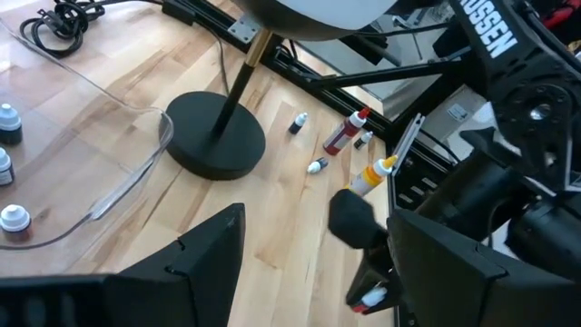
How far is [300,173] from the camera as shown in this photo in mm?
505

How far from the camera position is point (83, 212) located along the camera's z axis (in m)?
0.303

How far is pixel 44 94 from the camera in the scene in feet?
1.164

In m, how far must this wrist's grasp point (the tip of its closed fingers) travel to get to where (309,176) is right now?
0.402

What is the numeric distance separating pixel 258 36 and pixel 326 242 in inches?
11.73

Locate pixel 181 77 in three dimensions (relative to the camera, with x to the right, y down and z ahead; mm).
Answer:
(-188, -149, 492)

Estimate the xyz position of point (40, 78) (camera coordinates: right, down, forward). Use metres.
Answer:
(-0.316, -0.110, 0.364)

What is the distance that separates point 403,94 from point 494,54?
0.681m

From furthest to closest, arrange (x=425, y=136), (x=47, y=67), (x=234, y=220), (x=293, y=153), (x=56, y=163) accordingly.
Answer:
(x=425, y=136)
(x=293, y=153)
(x=47, y=67)
(x=56, y=163)
(x=234, y=220)

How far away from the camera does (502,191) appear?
22.9cm

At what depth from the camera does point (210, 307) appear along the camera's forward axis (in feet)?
0.238

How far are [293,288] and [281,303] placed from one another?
0.087ft

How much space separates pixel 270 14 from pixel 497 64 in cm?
19.0

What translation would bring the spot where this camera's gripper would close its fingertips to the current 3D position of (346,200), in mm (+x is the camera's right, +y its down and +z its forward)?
(39, 12, 163)

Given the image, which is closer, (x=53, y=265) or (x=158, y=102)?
(x=53, y=265)

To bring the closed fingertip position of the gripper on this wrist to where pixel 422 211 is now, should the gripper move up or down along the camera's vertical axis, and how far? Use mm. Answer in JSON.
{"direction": "down", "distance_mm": 22}

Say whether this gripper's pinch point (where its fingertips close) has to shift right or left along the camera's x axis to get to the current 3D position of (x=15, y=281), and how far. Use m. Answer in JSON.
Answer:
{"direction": "left", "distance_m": 0.043}

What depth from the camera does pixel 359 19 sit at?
0.254 m

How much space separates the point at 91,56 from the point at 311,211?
39.9 centimetres

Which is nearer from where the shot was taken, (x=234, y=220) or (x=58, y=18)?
(x=234, y=220)

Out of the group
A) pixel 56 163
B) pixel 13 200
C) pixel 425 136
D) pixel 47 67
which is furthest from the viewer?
pixel 425 136

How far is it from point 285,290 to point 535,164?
287 millimetres

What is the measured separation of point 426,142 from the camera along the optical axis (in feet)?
2.600

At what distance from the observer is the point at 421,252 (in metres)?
0.084

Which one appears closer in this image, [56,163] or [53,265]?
[53,265]

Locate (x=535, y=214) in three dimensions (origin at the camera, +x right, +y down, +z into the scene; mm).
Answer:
(173, 35, 208)

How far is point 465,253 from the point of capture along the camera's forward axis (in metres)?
0.070
